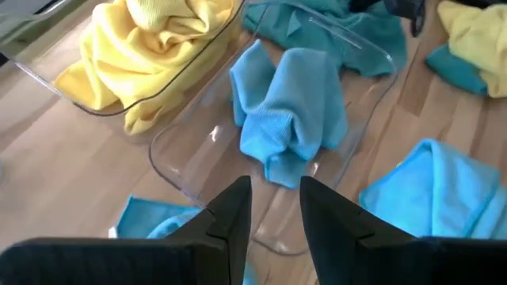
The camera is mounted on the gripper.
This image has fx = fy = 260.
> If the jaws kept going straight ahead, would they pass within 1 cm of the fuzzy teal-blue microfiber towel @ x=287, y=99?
Nope.
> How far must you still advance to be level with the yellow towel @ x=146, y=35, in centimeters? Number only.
20.5
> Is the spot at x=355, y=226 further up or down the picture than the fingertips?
Down.
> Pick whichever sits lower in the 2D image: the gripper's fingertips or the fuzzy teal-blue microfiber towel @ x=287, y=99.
The gripper's fingertips.
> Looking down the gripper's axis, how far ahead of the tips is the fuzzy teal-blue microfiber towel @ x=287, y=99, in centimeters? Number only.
16.9
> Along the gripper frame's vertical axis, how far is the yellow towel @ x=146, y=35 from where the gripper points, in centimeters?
up by 7.3
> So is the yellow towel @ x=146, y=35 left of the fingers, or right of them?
left
